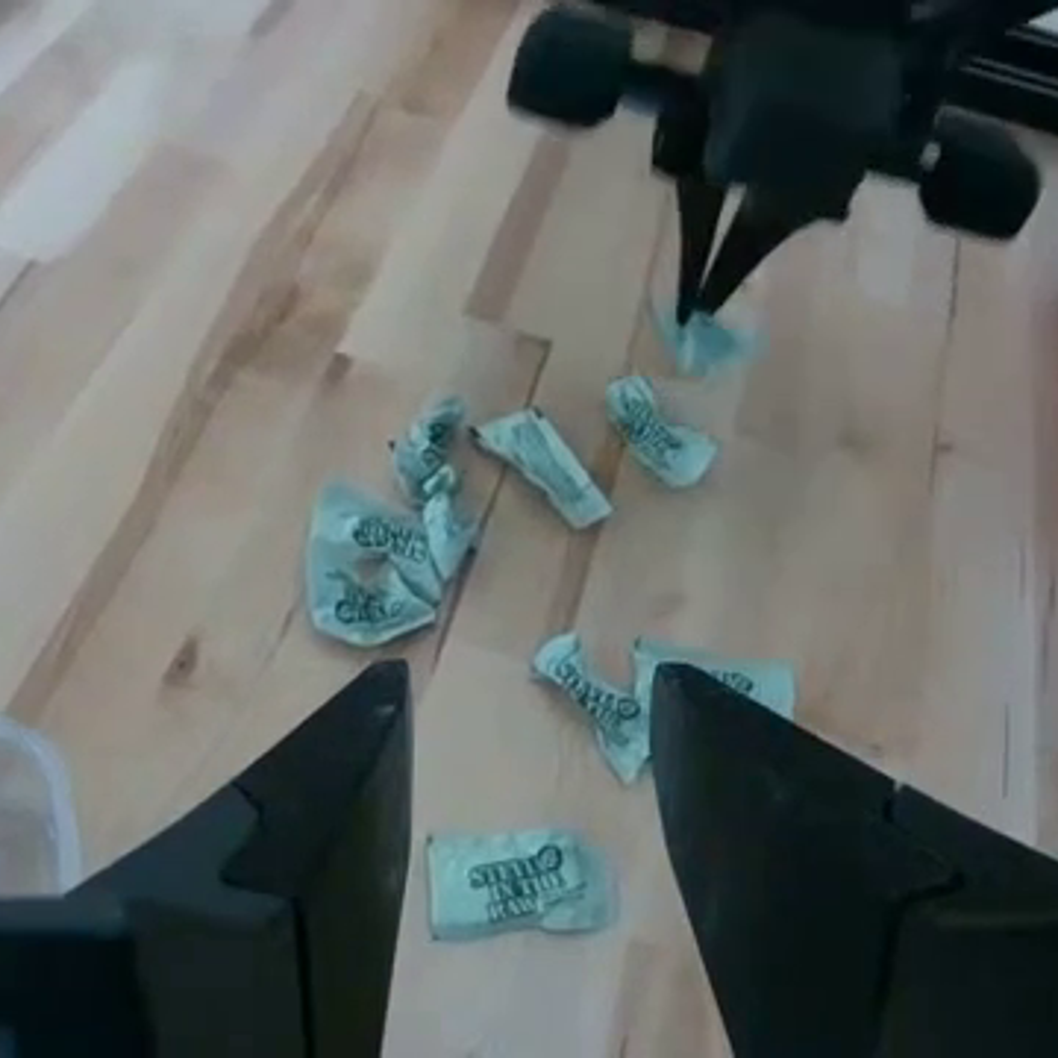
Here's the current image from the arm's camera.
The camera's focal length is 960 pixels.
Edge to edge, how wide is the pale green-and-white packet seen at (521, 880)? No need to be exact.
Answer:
About 29 millimetres.
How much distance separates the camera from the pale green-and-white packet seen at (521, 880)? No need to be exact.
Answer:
The depth is 305 millimetres.
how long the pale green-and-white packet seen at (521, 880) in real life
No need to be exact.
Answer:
I'd put the pale green-and-white packet seen at (521, 880) at 59 millimetres.
